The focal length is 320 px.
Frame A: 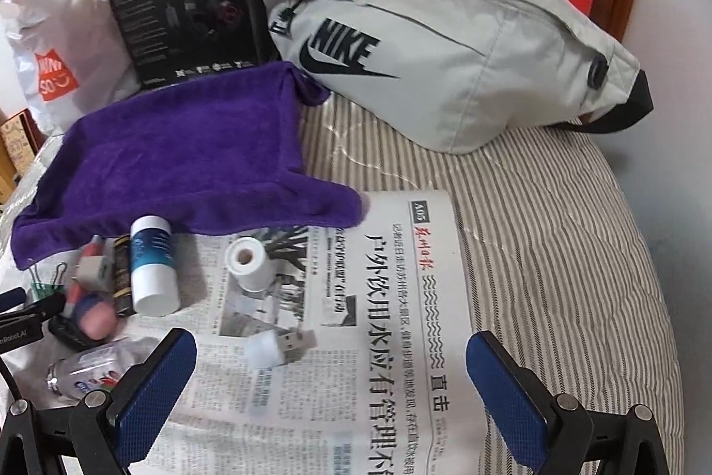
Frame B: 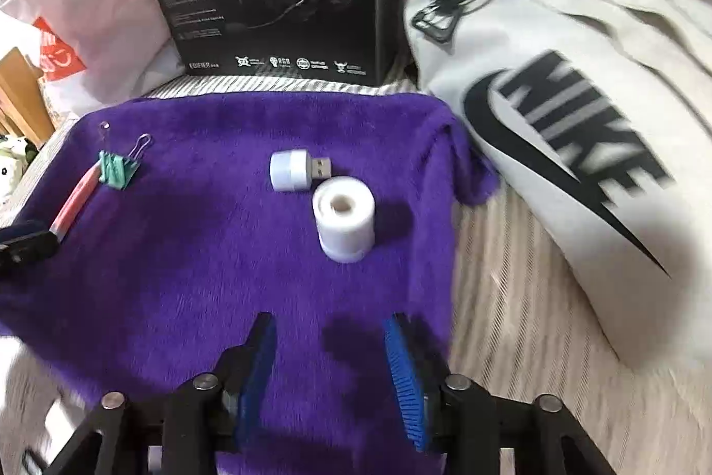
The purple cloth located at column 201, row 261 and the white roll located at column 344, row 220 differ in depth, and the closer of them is the white roll.
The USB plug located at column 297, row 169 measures 2.4 cm across.
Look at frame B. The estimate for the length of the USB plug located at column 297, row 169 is 3.6 cm.
